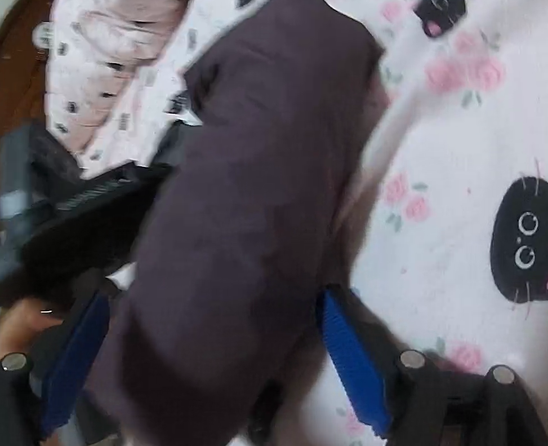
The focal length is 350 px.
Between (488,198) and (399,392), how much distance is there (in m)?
0.059

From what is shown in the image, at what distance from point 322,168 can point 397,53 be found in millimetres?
62

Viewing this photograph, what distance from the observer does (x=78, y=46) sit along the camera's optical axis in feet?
1.819

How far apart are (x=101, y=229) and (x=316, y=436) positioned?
145 mm

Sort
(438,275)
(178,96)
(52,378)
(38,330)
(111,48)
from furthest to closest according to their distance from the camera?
1. (111,48)
2. (178,96)
3. (38,330)
4. (438,275)
5. (52,378)

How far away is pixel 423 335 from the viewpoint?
0.095 meters

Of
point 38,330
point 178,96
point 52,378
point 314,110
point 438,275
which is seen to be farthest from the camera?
point 178,96

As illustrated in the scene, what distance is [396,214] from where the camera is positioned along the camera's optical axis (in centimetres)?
11.5

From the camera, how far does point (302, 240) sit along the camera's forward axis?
119 mm

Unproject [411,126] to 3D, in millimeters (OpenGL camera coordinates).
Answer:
(51, 33, -116)

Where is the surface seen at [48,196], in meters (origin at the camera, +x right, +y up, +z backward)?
(-0.135, 0.015, -0.177)

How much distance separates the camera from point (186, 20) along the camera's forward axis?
0.389 metres

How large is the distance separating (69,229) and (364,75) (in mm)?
157

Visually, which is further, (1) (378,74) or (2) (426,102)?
(1) (378,74)

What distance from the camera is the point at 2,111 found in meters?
1.078

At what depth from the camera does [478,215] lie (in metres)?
0.091

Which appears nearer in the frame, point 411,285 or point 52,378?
point 52,378

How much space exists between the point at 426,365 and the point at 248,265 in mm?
63

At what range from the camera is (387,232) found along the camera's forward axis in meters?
0.116

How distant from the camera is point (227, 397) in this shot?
109 millimetres

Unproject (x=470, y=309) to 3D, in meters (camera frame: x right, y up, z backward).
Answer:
(0.057, -0.025, -0.085)

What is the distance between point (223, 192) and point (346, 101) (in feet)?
0.190

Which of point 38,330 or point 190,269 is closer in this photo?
point 190,269
